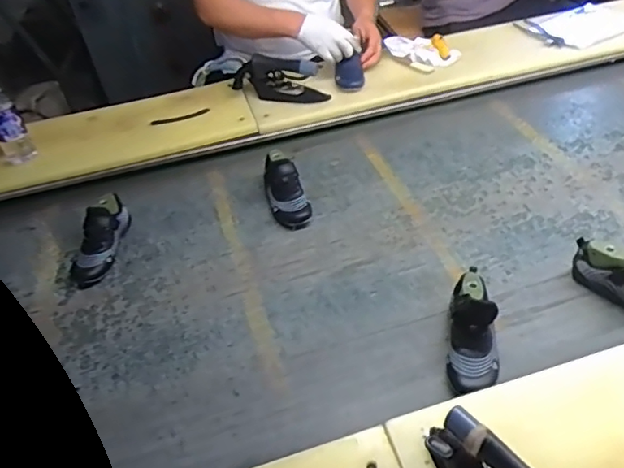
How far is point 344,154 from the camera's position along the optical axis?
119.5 centimetres

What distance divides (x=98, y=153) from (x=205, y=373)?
2.096 ft

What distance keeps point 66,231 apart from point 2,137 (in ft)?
0.804

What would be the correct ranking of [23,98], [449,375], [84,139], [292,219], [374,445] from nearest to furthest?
[374,445], [449,375], [292,219], [84,139], [23,98]

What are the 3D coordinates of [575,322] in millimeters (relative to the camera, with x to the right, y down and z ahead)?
(409, 137, 824)

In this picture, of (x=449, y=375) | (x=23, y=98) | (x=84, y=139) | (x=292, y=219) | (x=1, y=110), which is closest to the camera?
(x=449, y=375)

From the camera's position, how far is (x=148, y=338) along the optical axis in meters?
0.899

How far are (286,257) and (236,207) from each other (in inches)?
7.37

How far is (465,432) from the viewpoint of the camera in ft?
1.833

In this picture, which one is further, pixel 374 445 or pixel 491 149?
pixel 491 149

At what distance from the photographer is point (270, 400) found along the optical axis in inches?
31.05

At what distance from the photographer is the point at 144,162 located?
1.210 meters

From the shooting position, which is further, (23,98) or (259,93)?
(23,98)

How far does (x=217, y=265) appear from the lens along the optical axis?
0.996 meters

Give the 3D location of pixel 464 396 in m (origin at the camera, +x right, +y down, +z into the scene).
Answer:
(0.195, 0.208, 0.687)

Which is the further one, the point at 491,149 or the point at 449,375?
the point at 491,149

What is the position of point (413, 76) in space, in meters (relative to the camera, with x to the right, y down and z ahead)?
(0.250, -0.388, 1.330)

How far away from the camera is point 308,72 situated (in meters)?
1.276

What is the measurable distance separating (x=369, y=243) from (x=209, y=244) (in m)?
0.305

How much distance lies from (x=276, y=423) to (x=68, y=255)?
22.43 inches

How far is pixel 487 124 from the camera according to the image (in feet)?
4.009

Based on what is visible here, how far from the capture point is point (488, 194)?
1.055 meters

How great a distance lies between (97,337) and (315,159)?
22.26 inches
